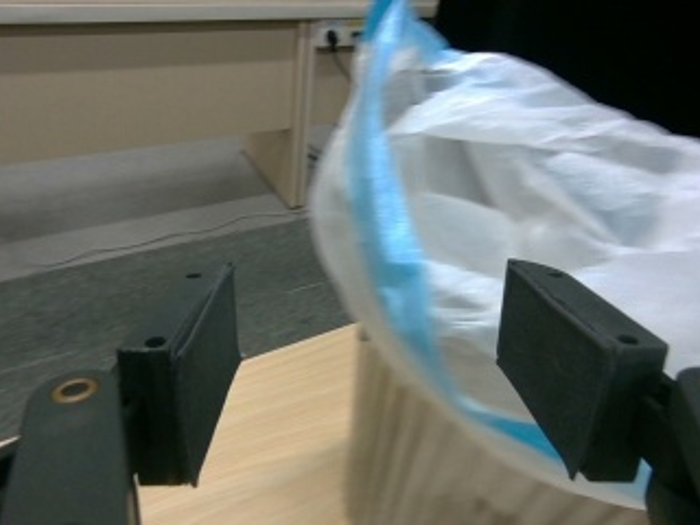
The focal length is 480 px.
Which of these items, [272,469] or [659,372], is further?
[272,469]

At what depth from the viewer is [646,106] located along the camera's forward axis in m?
1.115

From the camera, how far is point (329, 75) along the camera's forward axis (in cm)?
153.5

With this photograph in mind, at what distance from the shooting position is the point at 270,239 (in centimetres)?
163.8

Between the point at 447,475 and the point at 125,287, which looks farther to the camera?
the point at 125,287

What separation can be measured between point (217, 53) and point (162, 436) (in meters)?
1.458

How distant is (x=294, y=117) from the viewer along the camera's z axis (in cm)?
158.5

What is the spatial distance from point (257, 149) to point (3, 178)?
0.967 m

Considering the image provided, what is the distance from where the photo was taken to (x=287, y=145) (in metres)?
1.682

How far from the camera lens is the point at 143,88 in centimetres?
129.2

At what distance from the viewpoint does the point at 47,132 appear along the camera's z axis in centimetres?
123.3

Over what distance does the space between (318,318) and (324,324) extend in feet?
0.102

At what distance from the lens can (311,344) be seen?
456 mm

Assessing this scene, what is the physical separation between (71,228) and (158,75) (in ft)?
2.077

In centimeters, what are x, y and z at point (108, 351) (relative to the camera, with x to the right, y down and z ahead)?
(-61.5, 22.6, 117.7)

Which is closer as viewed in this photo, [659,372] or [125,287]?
[659,372]

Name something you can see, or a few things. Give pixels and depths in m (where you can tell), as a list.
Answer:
- bag [580,206]
- bin wall [418,449]: 0.218 m

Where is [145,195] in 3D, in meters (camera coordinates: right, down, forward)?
(-0.776, -0.253, 1.763)
